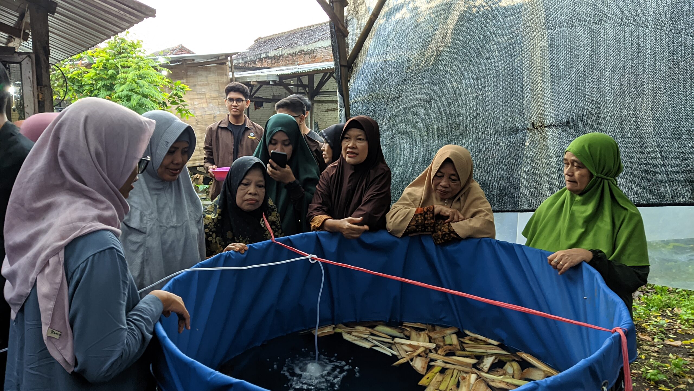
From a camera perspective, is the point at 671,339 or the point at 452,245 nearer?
the point at 452,245

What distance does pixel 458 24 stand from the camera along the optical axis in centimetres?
381

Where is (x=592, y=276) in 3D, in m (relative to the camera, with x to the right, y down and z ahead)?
(1.30, 0.43, 2.41)

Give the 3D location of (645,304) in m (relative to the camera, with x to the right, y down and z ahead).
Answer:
(3.31, 1.20, 5.03)

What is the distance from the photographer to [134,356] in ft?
5.06

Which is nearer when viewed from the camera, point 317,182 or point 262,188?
point 262,188

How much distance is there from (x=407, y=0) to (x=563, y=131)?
1931 millimetres

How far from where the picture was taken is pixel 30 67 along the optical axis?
4.55 m

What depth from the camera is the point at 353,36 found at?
15.7ft

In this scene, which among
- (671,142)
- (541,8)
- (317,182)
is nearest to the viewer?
(671,142)

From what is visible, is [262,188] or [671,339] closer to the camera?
[262,188]

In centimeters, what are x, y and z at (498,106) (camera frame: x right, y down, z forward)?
(119, -70, 357)

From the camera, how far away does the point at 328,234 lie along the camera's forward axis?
11.2 feet

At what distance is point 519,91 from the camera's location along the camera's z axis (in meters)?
3.44

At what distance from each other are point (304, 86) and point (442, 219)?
10.00 m

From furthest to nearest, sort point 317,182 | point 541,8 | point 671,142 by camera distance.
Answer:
point 317,182 > point 541,8 > point 671,142

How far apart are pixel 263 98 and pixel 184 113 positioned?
12.1 ft

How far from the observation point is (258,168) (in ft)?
10.3

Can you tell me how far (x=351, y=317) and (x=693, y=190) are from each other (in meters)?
2.45

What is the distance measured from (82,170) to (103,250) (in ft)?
0.91

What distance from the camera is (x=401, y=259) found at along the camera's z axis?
349cm

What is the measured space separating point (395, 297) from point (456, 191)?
3.16 ft

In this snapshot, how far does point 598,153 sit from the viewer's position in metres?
2.75
